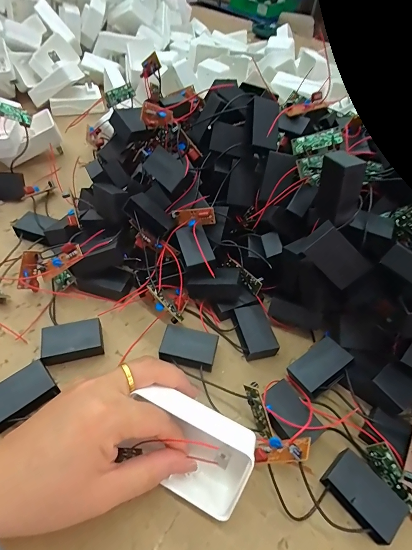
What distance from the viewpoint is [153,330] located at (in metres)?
0.288

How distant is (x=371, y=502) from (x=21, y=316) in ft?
1.035

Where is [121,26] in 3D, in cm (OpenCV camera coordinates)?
(-17.1, -50.3, 62.7)

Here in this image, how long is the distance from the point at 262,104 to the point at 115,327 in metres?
0.257

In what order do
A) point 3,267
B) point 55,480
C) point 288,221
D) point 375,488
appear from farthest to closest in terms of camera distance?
point 3,267 → point 288,221 → point 375,488 → point 55,480

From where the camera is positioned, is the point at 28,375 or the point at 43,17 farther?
the point at 43,17

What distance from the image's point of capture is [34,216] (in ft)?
1.161

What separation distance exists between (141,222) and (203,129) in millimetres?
124

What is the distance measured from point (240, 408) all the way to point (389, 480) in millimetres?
114

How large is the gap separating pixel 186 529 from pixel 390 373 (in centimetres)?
18.8

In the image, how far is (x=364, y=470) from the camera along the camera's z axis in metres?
0.219

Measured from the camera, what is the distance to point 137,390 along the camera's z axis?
0.204 m

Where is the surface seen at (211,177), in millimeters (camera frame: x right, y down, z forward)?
(6, -103, 326)

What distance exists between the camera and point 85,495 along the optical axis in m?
0.169

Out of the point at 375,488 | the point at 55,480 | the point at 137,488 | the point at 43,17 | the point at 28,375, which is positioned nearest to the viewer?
the point at 55,480

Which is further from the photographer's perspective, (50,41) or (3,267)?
(50,41)

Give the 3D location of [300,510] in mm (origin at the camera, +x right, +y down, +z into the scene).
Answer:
(65, 162, 212)

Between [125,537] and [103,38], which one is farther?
[103,38]

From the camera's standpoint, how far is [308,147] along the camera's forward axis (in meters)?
0.293

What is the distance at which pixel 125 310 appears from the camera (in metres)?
0.299

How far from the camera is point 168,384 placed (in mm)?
217

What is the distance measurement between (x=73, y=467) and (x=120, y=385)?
48mm

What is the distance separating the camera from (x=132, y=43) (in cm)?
55.0
